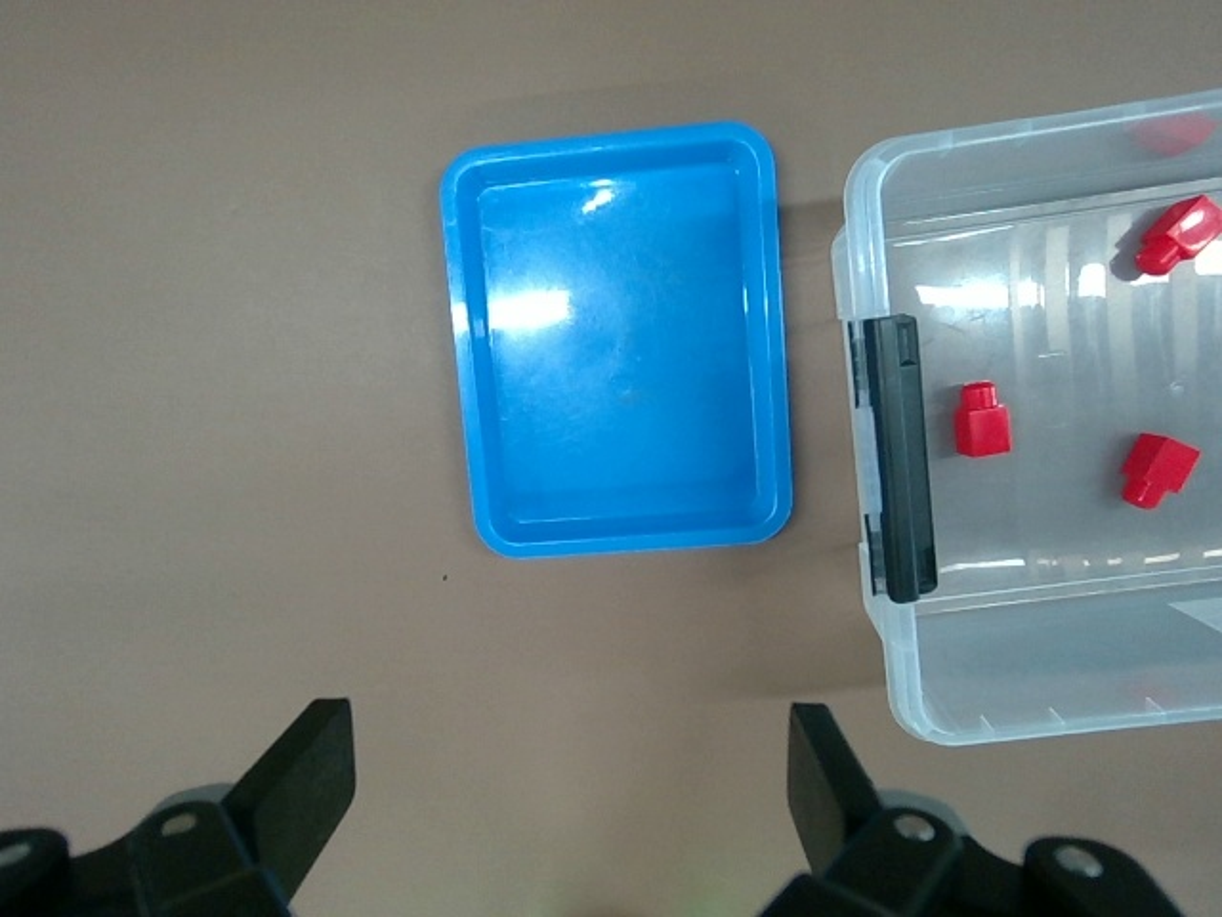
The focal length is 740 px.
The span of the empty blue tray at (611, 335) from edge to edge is 0.27 metres.
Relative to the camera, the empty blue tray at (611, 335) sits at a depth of 0.62 metres.
